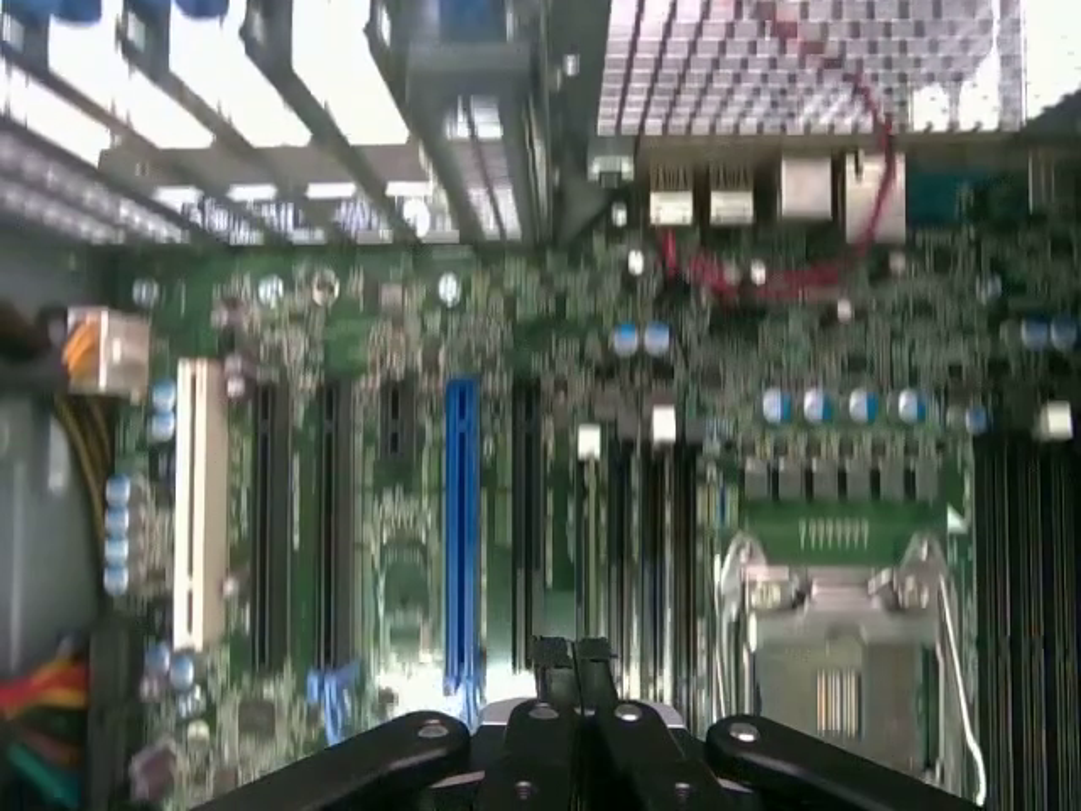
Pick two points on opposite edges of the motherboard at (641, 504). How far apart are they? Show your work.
Physical size ≈ 27.3 cm
Edges: (109, 511), (972, 500)
Size in the image = sqrt((972 - 109)^2 + (511 - 500)^2) = 863 px
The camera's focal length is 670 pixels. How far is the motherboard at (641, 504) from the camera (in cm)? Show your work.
Distance from the camera = focal length * physical size / size in the image = 670 * 27.3 / 863 = 21.2 cm
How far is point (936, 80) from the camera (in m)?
0.150
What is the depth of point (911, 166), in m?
0.192
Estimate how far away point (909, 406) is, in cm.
20.2
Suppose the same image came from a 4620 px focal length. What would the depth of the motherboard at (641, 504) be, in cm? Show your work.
Distance from the camera = focal length * physical size / size in the image = 4620 * 27.3 / 863 = 146.1 cm
